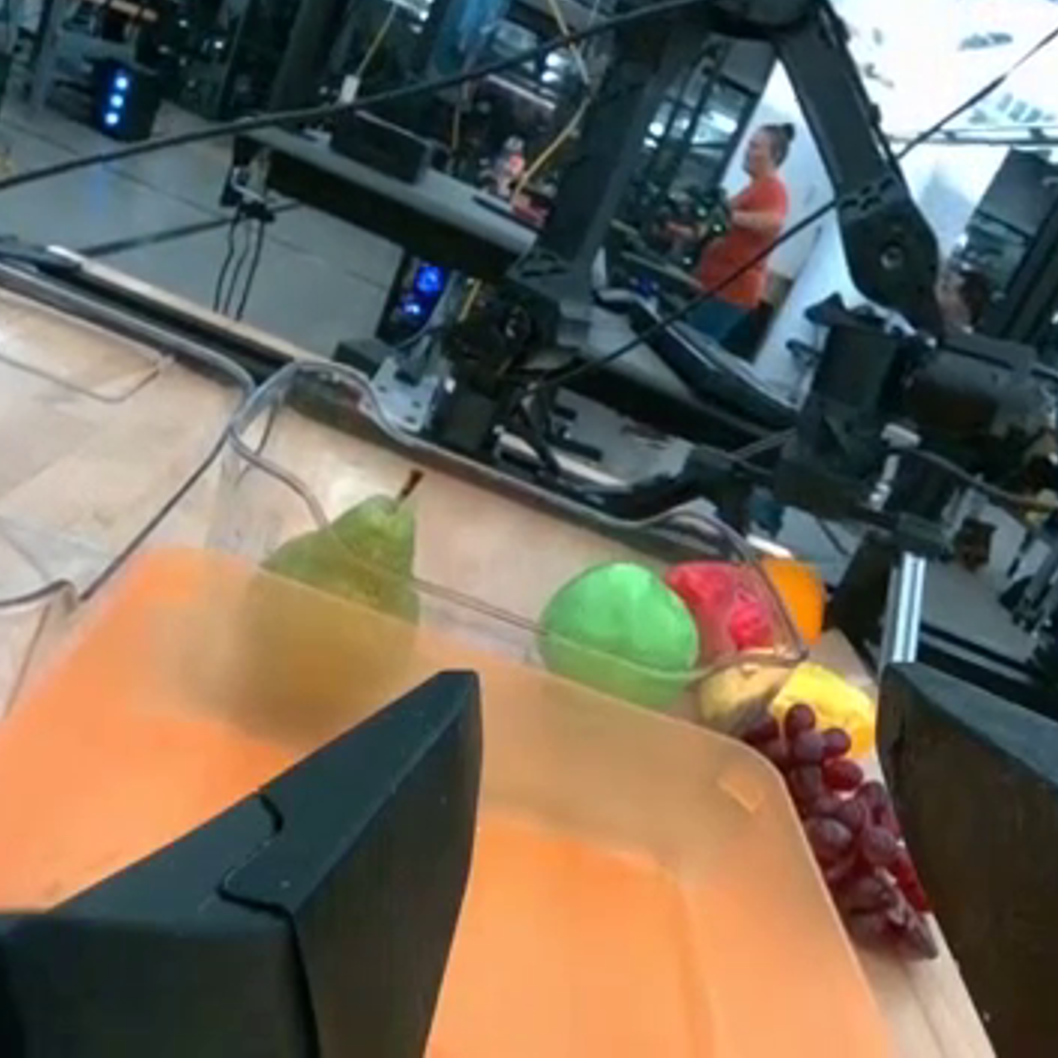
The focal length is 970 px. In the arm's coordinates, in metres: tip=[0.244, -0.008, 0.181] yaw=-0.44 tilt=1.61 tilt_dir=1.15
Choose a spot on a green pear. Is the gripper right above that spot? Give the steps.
Green pear: at (352, 558)
Spot straight below the gripper: below the picture
Offset right in the picture ≈ -0.065 m
Offset up in the picture ≈ 0.253 m
Picture right, in the arm's axes = (cos(yaw), sin(yaw)) = (cos(-0.44), sin(-0.44)) = (0.905, -0.426)
Picture up, in the arm's axes = (-sin(yaw), cos(yaw)) = (0.426, 0.905)
Move = offset right × picture right + offset up × picture up = -0.065 × (0.905, -0.426) + 0.253 × (0.426, 0.905) = (0.049, 0.257) m
New position = tip + move = (0.244, -0.008) + (0.049, 0.257) = (0.293, 0.249) m
Distance to move = √(0.049² + 0.257²) = 0.262 m
Lined up (within 0.02 m)? 0.262 ≥ 0.02, so no
